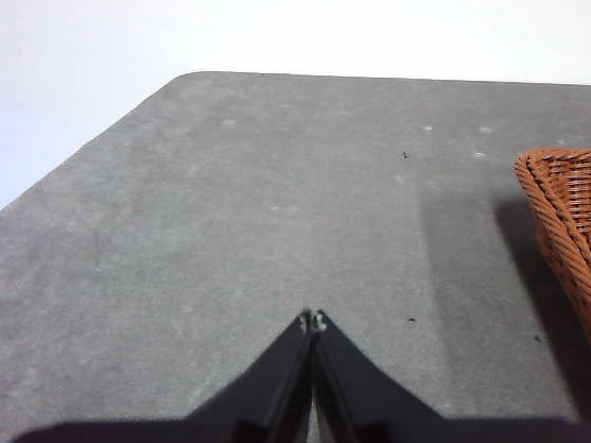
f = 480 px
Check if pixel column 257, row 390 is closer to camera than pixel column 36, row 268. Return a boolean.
True
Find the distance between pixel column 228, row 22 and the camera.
About 71.3 cm.
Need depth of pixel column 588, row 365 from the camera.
About 26.0 cm.
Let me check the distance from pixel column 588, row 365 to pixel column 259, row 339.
About 18.4 cm.
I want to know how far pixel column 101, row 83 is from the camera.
About 75.2 cm.
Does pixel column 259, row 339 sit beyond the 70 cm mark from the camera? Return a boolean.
False
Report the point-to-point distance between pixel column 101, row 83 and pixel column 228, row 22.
About 21.7 cm.
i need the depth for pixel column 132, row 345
About 27.9 cm.
